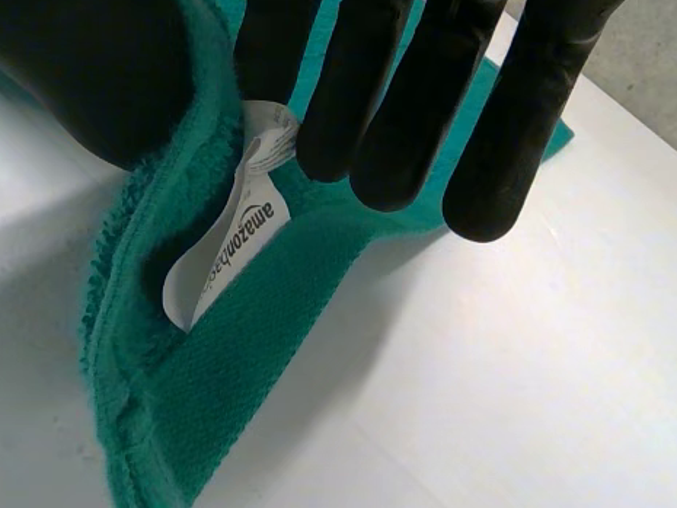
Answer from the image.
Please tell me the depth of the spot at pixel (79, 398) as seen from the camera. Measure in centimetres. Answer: The camera is 12.9 cm from the spot at pixel (79, 398).
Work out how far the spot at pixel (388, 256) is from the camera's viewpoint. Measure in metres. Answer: Roughly 0.211 m from the viewpoint.
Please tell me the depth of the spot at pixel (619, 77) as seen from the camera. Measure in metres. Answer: The camera is 0.576 m from the spot at pixel (619, 77).
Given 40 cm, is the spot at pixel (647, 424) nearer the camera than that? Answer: yes
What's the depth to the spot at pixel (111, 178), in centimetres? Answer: Close to 16.5 cm.
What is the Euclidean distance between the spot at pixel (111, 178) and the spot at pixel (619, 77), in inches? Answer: It's about 22.0 in.
